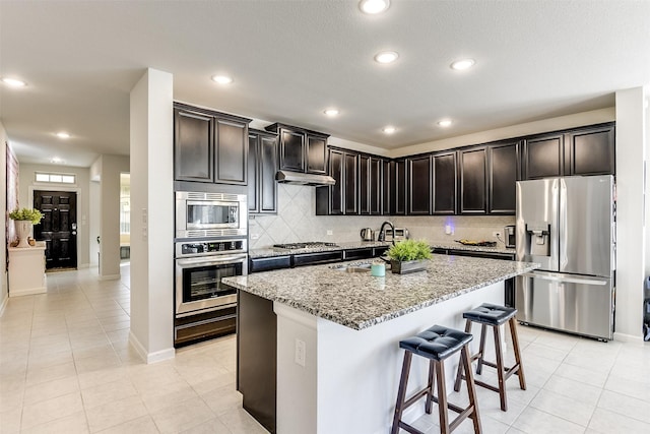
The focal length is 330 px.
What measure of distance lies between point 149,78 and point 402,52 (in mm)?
2221

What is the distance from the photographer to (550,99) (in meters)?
3.70

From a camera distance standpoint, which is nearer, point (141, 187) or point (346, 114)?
point (141, 187)

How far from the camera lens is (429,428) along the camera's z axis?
2.11 m

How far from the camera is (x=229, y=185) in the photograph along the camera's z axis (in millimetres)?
3670

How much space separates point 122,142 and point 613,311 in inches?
297

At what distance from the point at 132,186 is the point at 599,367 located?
4763mm

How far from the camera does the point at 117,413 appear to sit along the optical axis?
2.26 meters

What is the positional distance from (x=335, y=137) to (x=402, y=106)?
68.4 inches

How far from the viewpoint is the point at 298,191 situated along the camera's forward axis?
503 cm

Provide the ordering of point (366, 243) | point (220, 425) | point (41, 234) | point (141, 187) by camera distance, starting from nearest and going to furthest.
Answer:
point (220, 425) → point (141, 187) → point (366, 243) → point (41, 234)

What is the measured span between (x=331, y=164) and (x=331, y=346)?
12.2ft

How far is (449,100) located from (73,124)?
5132 mm

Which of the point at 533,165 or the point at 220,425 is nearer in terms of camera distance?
the point at 220,425

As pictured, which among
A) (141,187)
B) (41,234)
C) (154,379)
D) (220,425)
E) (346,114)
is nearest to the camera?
(220,425)

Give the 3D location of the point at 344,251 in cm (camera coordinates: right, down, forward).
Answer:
(28, 49, 473)

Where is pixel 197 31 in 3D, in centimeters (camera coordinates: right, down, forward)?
(-90, -132, 236)

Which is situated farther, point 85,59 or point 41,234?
point 41,234

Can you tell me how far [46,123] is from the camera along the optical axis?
4.73 metres

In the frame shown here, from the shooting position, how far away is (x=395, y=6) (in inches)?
82.0

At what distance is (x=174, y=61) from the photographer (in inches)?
112

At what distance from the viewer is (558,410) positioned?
230 cm

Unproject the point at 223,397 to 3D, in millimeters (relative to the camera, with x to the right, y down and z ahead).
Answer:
(-742, 1328, 2449)
